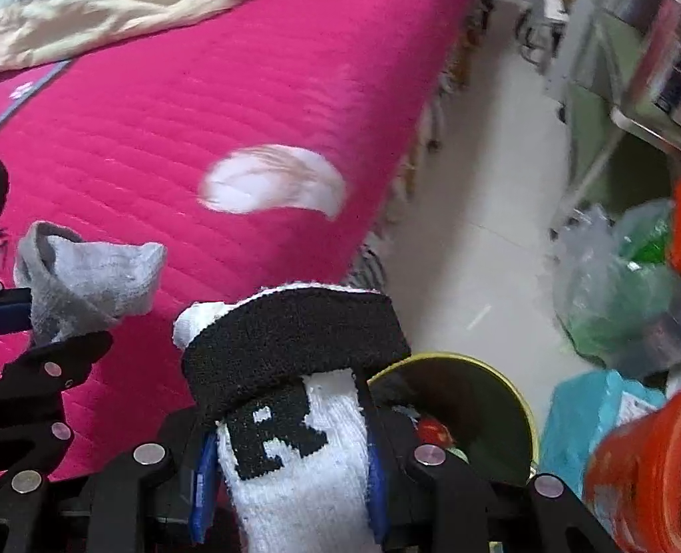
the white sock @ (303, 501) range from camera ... 0.07 metres
